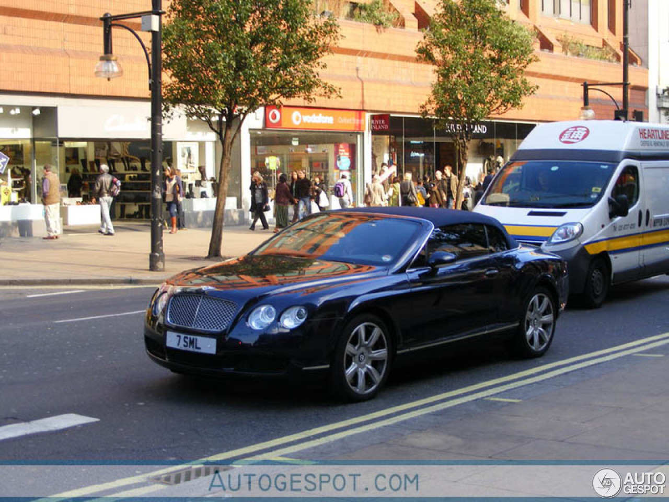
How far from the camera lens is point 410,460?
5.84m

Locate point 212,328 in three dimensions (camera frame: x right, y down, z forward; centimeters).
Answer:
(-91, 58, 714)

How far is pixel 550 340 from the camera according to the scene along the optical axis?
960 centimetres

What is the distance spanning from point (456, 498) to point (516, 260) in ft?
14.6

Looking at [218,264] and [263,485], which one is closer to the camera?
[263,485]

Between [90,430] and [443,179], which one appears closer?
[90,430]

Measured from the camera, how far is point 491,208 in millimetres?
13711

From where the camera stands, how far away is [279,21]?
62.1 feet

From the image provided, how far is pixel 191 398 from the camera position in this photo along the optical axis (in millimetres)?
7578

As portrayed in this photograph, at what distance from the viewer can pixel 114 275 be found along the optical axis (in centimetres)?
1689

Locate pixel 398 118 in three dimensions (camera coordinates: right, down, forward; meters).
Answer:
(2.39, -4.99, 35.72)

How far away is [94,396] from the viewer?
301 inches

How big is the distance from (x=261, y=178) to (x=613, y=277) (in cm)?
1619

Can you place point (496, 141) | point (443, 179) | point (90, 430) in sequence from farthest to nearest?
point (496, 141)
point (443, 179)
point (90, 430)

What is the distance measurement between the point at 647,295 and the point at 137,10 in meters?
18.2

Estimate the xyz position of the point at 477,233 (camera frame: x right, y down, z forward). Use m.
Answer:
(1.37, -0.17, 9.07)

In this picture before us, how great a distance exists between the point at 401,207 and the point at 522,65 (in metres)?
20.6

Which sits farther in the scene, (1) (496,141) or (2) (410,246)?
(1) (496,141)

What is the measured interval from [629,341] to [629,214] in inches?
143

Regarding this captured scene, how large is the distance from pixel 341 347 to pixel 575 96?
1596 inches

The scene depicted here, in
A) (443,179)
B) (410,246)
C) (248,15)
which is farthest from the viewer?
(443,179)

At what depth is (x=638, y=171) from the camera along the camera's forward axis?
13.9 meters

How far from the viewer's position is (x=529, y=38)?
32000 mm
